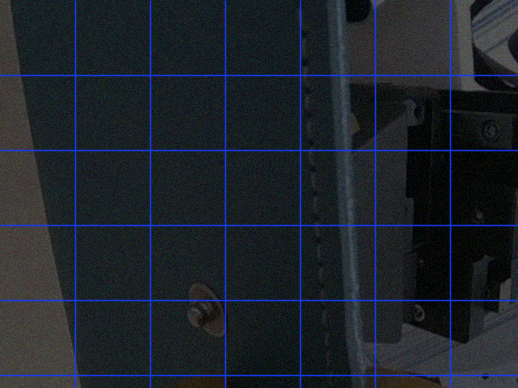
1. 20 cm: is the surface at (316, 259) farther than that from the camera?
No
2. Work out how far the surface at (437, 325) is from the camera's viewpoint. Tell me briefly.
The surface at (437, 325) sits about 16.6 cm away.
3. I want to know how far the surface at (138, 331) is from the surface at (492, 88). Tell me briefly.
Looks like 16.1 cm.
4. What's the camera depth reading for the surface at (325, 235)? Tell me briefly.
That's 7.1 cm.
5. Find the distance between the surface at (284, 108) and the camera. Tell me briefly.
The surface at (284, 108) sits about 6.9 cm away.
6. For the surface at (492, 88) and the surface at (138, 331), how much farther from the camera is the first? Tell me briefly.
By about 10.8 cm.
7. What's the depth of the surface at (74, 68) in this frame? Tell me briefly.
I'd say 8.9 cm.
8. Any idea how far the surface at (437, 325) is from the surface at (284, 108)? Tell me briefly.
Close to 11.7 cm.
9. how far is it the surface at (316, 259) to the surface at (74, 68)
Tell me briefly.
About 4.6 cm, straight-line.
